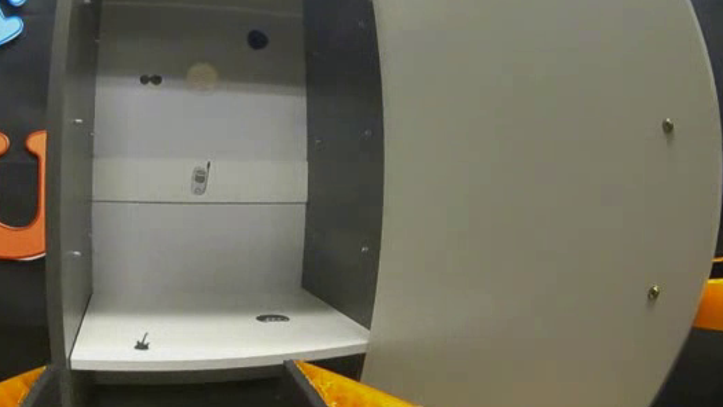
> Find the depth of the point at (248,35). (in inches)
27 inches
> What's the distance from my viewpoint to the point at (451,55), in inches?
16 inches
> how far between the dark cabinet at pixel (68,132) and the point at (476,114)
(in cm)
38 centimetres
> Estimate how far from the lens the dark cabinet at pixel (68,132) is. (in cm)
34 centimetres
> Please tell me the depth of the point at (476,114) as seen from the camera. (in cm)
38 centimetres
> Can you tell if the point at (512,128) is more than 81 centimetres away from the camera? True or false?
False
